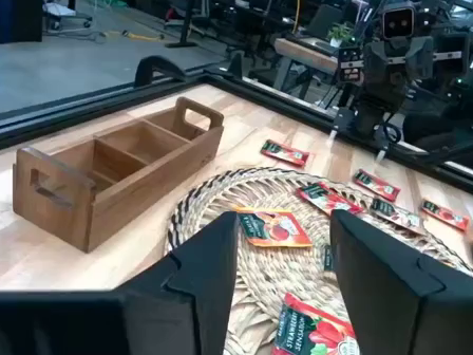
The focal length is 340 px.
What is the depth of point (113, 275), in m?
0.266
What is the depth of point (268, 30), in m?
4.223
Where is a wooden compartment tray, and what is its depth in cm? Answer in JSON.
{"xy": [86, 187], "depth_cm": 25.2}
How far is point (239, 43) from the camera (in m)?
4.615
